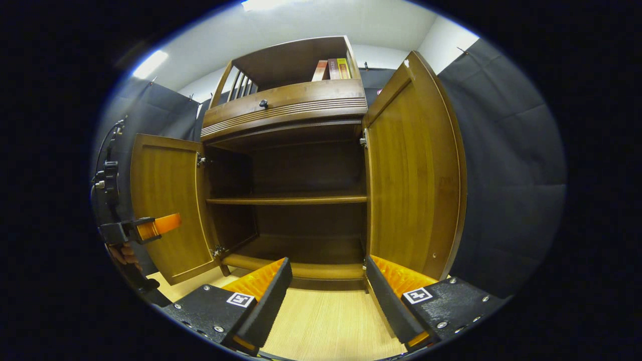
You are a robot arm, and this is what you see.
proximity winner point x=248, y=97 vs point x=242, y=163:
Point x=248, y=97.
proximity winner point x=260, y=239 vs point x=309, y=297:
Point x=309, y=297.
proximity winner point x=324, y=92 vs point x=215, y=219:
Point x=324, y=92.
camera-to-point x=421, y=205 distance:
0.153 metres.
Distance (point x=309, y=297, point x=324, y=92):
0.738 metres.
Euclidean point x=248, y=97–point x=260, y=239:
0.754 metres.
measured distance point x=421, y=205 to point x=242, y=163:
0.780 metres.
